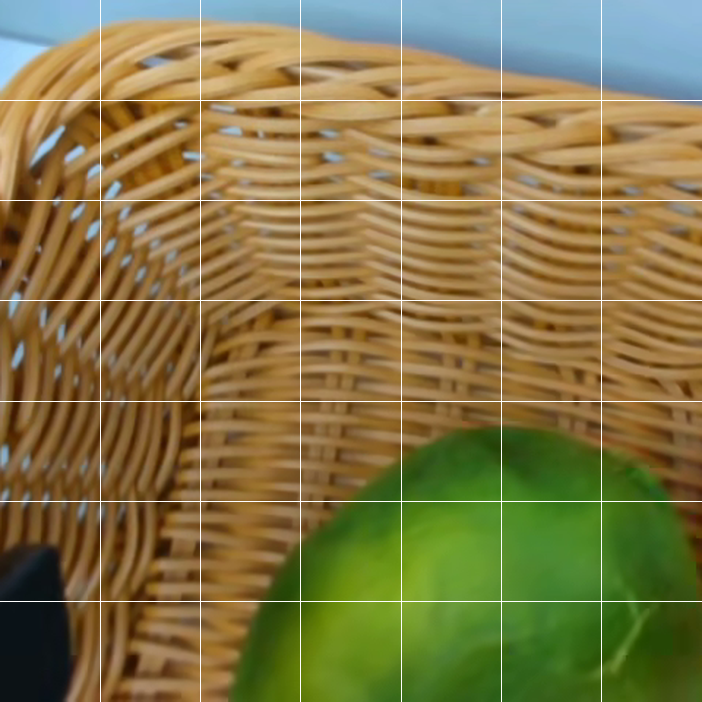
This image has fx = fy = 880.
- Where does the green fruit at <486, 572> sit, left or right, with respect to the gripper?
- right
